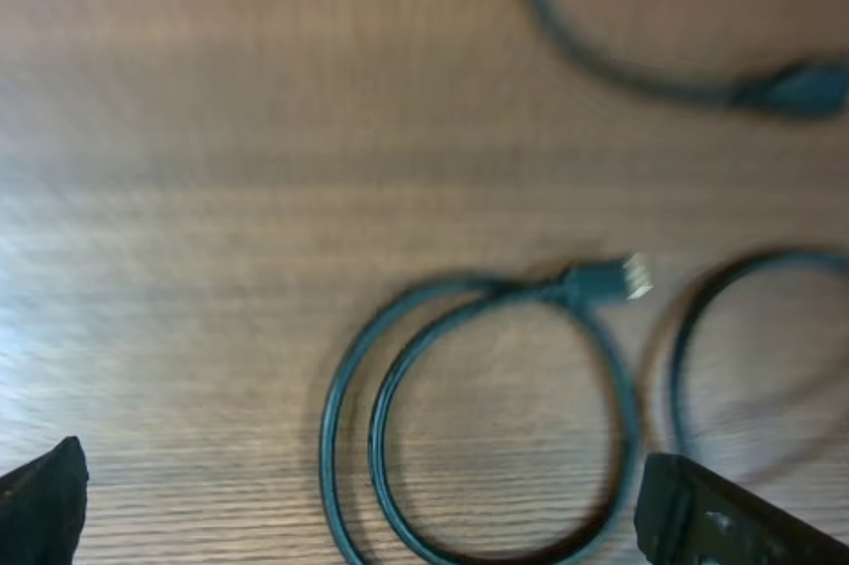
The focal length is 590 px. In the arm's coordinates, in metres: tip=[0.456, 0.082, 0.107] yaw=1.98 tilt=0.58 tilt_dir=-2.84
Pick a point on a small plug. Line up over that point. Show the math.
Small plug: at (813, 89)
Spot straight below the gripper: (349, 414)
Gap right in the image ≈ 0.182 m
Gap up in the image ≈ 0.125 m
Image right, in the arm's axes = (cos(yaw), sin(yaw)) = (cos(1.98), sin(1.98)) = (-0.398, 0.917)
Image up, in the arm's axes = (-sin(yaw), cos(yaw)) = (-0.917, -0.398)
Move = gap right × image right + gap up × image up = 0.182 × (-0.398, 0.917) + 0.125 × (-0.917, -0.398) = (-0.187, 0.117) m
Target = tip + move = (0.456, 0.082) + (-0.187, 0.117) = (0.269, 0.199) m
Distance to move = √((-0.187)² + 0.117²) = 0.221 m
Lined up to begin with (within 0.02 m)? 0.221 ≥ 0.02, so no
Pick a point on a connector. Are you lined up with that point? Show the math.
Connector: at (612, 279)
Spot straight below the gripper: (349, 414)
Gap right in the image ≈ 0.095 m
Gap up in the image ≈ 0.047 m
Image right, in the arm's axes = (cos(yaw), sin(yaw)) = (cos(1.98), sin(1.98)) = (-0.398, 0.917)
Image up, in the arm's axes = (-sin(yaw), cos(yaw)) = (-0.917, -0.398)
Move = gap right × image right + gap up × image up = 0.095 × (-0.398, 0.917) + 0.047 × (-0.917, -0.398) = (-0.081, 0.068) m
Target = tip + move = (0.456, 0.082) + (-0.081, 0.068) = (0.375, 0.150) m
Distance to move = √((-0.081)² + 0.068²) = 0.106 m
Lined up (within 0.02 m)? 0.106 ≥ 0.02, so no
